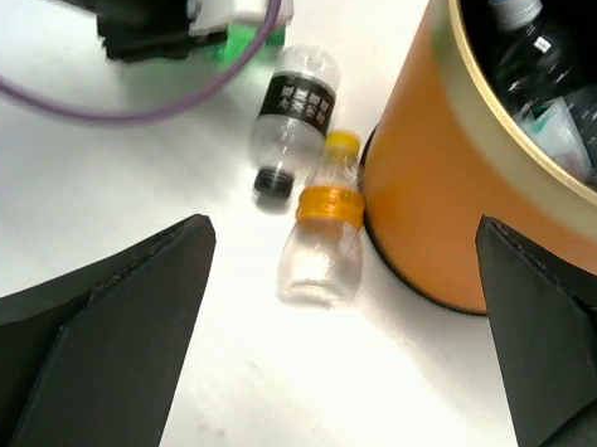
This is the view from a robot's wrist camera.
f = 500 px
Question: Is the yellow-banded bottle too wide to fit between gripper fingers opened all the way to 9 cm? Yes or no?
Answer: no

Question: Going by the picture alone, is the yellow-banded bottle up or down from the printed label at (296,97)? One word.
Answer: down

